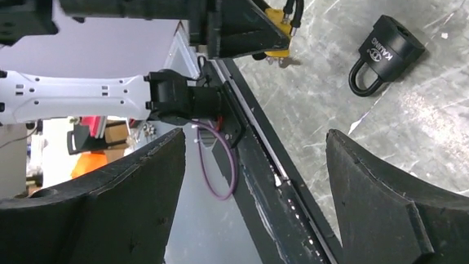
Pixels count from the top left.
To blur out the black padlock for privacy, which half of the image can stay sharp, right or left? left
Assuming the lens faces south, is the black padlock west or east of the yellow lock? west
